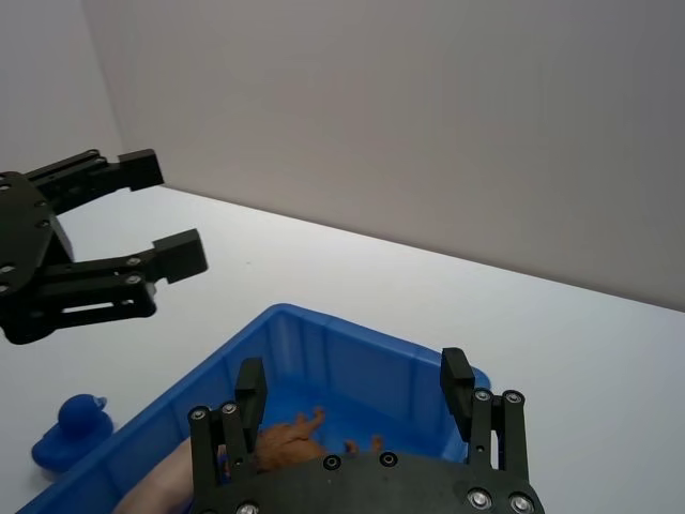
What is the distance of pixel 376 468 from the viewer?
101 mm

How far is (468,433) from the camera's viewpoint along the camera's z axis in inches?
5.52

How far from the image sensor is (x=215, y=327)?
443mm

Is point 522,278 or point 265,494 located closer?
point 265,494

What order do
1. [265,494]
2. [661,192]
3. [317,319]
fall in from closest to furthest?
[265,494], [317,319], [661,192]

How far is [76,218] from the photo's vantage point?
2.242 ft

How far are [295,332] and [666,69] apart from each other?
376 millimetres

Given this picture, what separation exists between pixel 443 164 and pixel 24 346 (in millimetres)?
492

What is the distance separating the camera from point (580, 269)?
1.510 ft

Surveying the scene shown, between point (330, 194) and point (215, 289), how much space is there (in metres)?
0.21

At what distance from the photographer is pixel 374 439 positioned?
301mm

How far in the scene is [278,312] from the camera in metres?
0.33

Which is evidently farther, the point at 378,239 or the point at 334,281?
the point at 378,239

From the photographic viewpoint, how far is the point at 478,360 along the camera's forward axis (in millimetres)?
381

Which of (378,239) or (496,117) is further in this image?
(378,239)

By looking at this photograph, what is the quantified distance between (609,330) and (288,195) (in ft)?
1.46

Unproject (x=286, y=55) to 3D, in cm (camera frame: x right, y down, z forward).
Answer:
(-7.0, -25.6, 53.2)

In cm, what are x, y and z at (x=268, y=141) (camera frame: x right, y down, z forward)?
(-10.6, -16.8, 61.2)

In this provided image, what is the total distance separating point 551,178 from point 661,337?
18.2 cm

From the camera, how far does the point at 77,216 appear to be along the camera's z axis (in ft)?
2.25

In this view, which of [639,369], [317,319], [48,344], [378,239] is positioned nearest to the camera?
[317,319]

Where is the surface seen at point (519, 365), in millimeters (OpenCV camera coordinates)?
(159, 96, 373)

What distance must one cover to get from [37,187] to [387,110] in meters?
0.39
